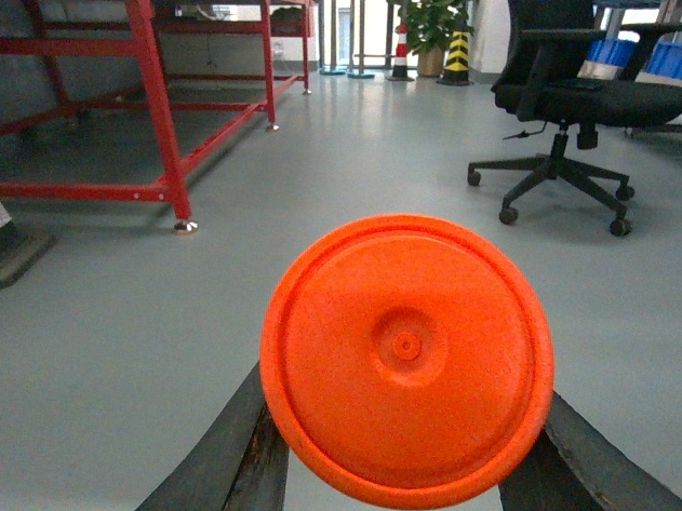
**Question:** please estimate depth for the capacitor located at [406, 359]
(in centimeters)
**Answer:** 6.7

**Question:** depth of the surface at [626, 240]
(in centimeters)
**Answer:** 142.3

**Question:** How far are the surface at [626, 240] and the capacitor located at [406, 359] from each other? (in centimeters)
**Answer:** 165.1

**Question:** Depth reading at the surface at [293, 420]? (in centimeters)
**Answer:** 6.5

